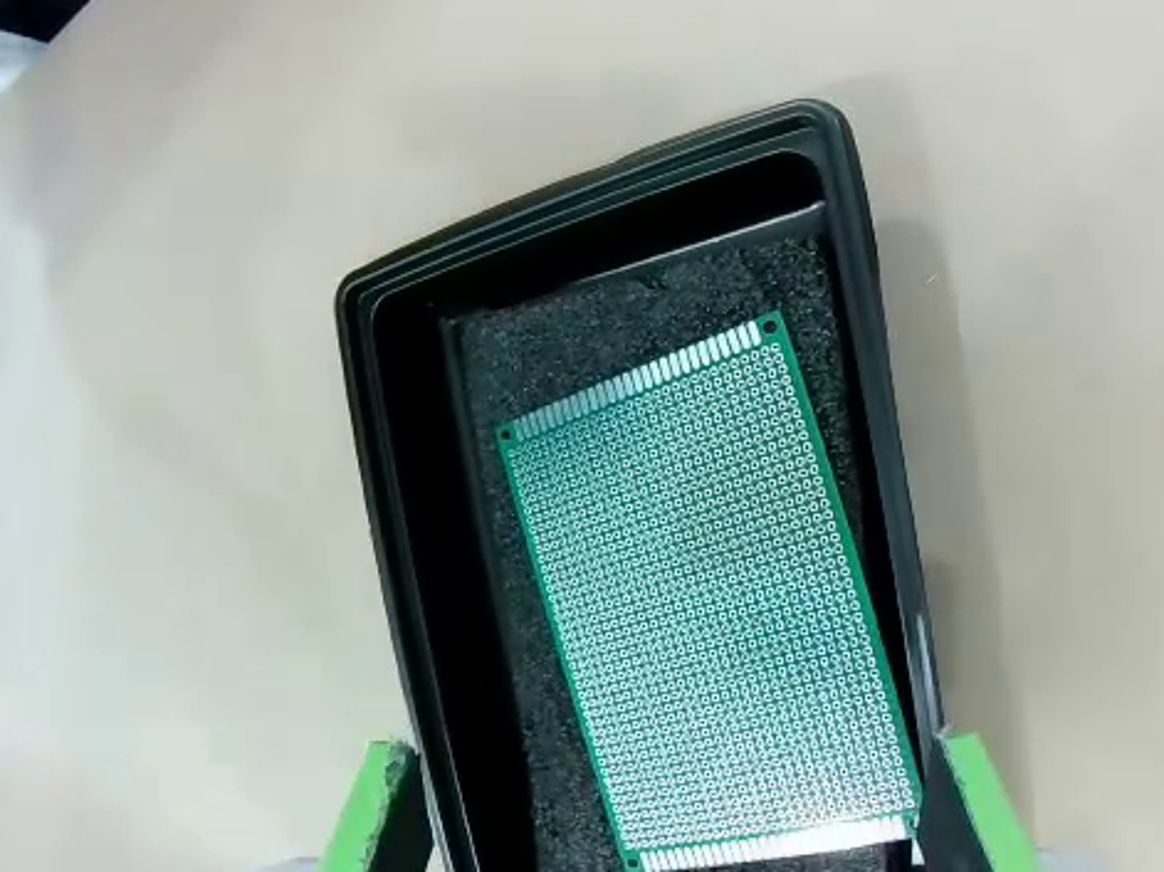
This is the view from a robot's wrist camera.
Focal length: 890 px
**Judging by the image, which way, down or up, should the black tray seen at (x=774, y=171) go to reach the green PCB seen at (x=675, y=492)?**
down

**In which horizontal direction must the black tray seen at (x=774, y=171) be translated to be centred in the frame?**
left

